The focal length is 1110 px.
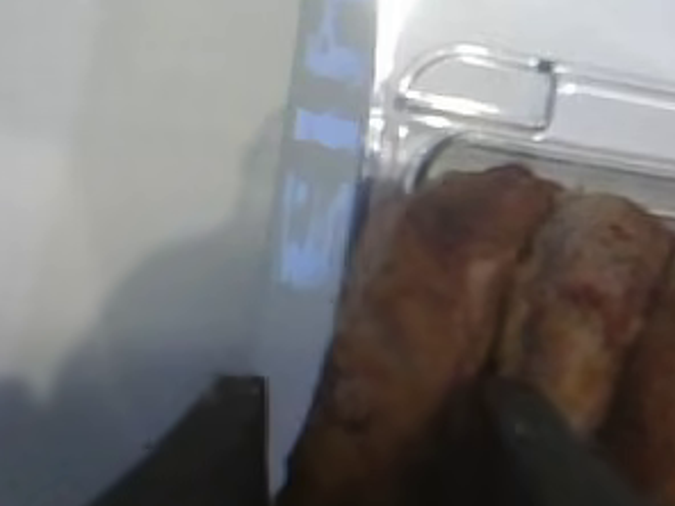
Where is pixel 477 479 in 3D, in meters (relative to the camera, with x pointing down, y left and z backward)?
(0.023, -0.014, -0.112)

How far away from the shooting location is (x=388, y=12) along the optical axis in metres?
0.166

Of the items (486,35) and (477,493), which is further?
(486,35)

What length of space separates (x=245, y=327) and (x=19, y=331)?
0.118 ft

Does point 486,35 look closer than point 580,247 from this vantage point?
No

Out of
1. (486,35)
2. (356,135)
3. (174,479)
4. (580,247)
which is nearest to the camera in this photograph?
(174,479)

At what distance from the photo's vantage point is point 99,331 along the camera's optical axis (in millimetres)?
182

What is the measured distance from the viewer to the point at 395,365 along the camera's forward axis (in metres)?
0.123

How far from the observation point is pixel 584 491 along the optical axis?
0.298ft

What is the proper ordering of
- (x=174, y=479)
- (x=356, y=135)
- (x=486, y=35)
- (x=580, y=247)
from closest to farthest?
1. (x=174, y=479)
2. (x=580, y=247)
3. (x=356, y=135)
4. (x=486, y=35)

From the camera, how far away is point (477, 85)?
0.626 ft

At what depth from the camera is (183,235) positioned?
18.4cm

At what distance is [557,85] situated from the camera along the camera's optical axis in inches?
7.71

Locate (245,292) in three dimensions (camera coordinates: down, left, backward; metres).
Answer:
(0.007, 0.015, -0.187)

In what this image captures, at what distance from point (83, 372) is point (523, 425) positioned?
98mm

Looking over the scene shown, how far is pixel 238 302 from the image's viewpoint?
0.612ft

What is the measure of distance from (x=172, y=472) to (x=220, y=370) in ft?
0.304

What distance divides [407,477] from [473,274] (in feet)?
0.083

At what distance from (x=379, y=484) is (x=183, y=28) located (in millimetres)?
92

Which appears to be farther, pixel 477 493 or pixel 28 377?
pixel 28 377

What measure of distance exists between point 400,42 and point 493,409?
9.8 centimetres

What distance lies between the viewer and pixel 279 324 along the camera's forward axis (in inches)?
7.39

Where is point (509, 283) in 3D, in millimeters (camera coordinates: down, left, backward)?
(4, -21, -135)
